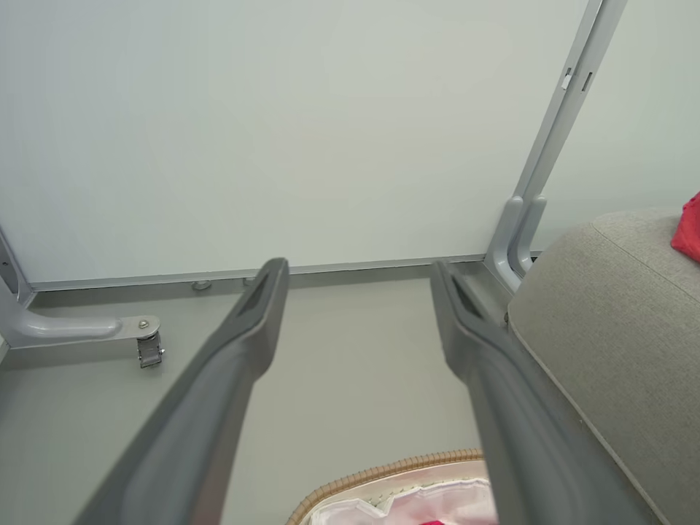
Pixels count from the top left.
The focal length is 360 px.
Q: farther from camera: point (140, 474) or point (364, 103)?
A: point (364, 103)
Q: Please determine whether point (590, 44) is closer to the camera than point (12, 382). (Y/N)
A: N
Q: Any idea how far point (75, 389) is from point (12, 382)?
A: 98 mm
